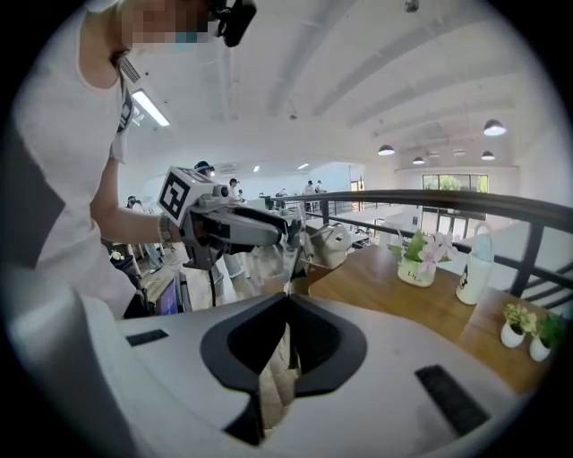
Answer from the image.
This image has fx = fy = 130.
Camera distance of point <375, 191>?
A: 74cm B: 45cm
A

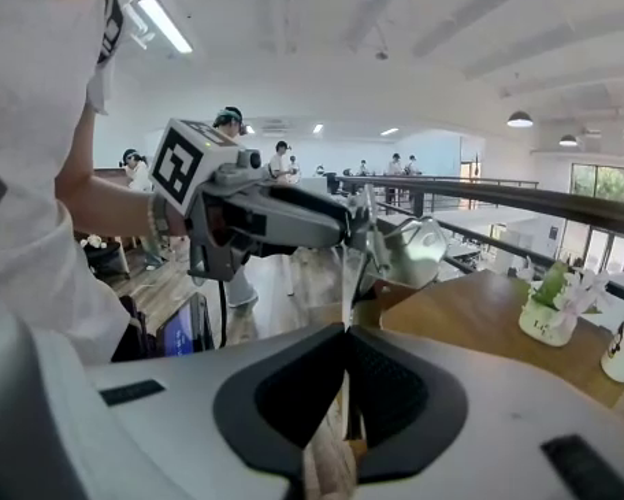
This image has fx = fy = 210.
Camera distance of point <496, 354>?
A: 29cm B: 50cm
A

